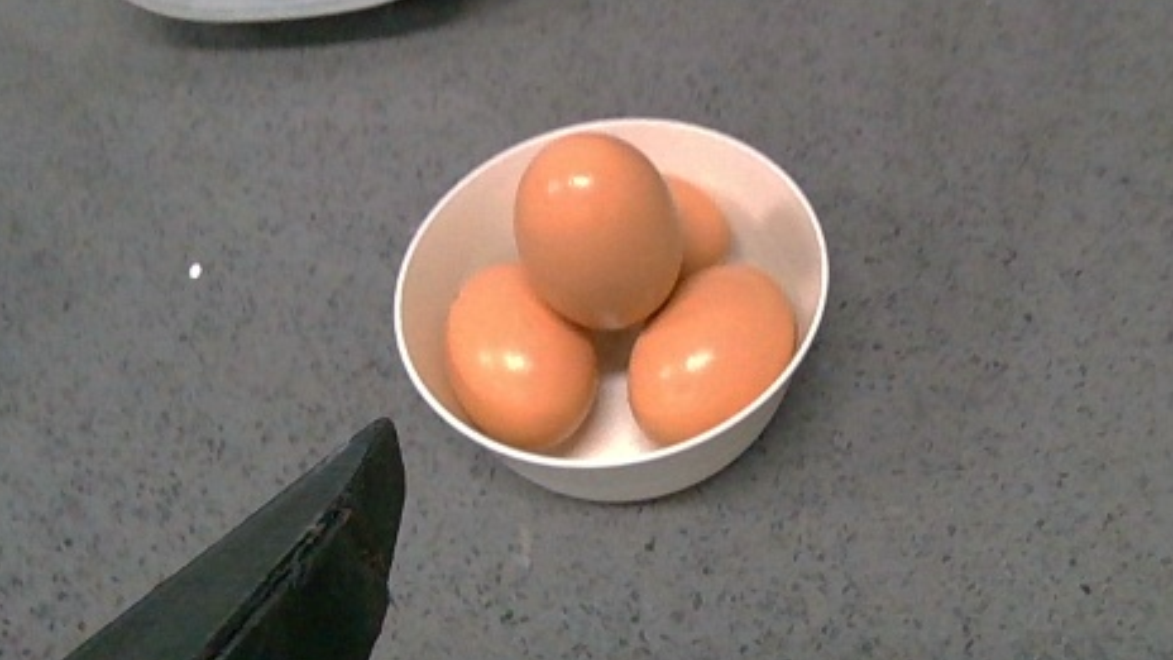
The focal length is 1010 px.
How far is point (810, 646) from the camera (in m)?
0.25
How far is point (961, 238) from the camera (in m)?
0.34
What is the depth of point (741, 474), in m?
0.28
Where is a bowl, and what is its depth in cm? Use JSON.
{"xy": [605, 464], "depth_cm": 24.2}
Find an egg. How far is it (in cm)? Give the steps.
Location: (719, 347)
Endpoints: (637, 421), (775, 284)
Span in pixels = sqrt((775 - 637)^2 + (421 - 284)^2) = 194 px
Actual span ≈ 5.4 cm
Depth = focal length * actual span / span in pixels = 1010 * 5.4 / 194 = 28.1 cm
